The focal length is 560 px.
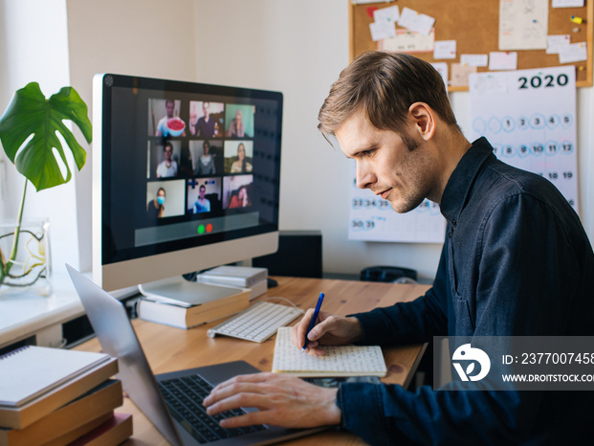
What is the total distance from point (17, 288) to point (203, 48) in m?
1.33

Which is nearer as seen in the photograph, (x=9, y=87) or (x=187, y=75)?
(x=9, y=87)

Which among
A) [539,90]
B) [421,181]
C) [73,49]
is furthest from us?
[539,90]

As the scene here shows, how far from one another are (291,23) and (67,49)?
942 millimetres

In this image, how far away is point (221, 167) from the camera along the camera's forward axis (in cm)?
148

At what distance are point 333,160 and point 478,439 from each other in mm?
1517

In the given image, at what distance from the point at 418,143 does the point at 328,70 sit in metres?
1.22

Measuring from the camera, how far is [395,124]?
1.05m

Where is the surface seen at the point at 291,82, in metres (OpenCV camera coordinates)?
(-0.02, -0.56, 2.24)

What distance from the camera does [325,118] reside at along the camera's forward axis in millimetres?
1132

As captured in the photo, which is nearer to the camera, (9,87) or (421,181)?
(421,181)

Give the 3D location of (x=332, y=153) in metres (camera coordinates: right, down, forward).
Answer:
(0.14, -0.28, 2.23)

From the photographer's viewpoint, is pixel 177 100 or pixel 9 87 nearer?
pixel 177 100

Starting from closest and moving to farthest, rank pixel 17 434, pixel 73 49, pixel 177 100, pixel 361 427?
1. pixel 17 434
2. pixel 361 427
3. pixel 177 100
4. pixel 73 49

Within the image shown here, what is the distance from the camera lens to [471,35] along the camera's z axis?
6.64 feet

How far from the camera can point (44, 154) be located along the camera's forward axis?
48.6 inches

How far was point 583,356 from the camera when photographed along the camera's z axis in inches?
36.2

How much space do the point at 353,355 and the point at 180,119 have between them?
683mm

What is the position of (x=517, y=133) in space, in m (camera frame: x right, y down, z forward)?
(0.79, -0.32, 2.02)

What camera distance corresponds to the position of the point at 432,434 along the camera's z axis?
2.71 ft

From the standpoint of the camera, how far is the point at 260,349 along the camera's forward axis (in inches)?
47.5

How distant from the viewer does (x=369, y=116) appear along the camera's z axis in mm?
1057

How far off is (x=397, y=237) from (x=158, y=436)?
1.46m
